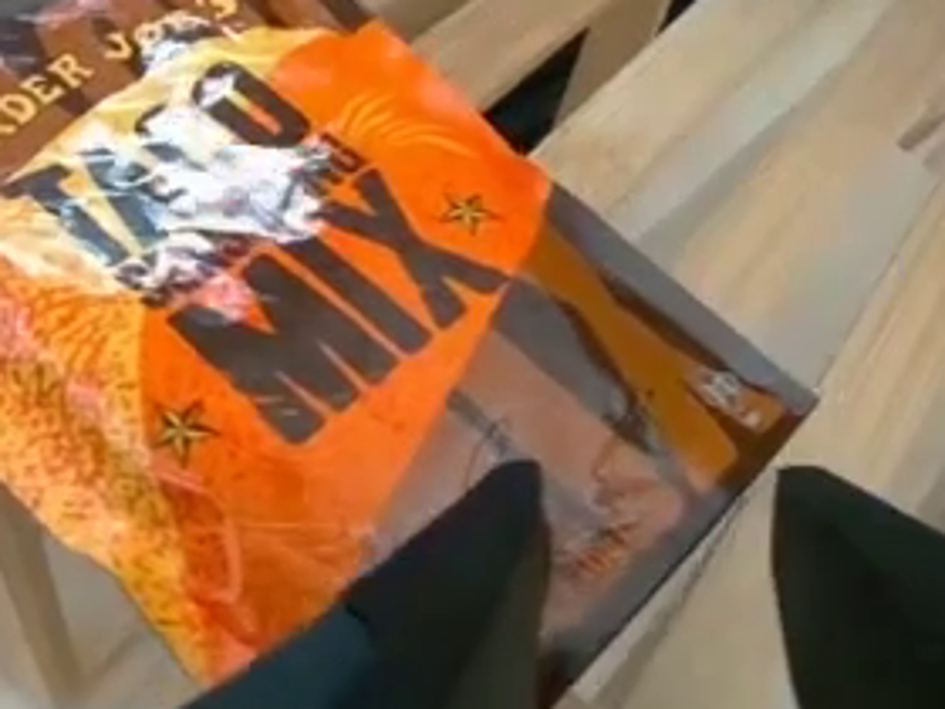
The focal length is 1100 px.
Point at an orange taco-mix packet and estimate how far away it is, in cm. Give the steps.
Position in the image: (187, 241)
Opposite edges: (14, 493), (403, 49)
Size in the image = √((403 - 14)² + (493 - 49)²) = 590 px
Real size ≈ 7.4 cm
Depth = focal length · real size / size in the image = 1100 · 7.4 / 590 = 13.8 cm
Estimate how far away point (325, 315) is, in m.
0.13
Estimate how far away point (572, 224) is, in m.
0.14
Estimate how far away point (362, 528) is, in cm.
11.6
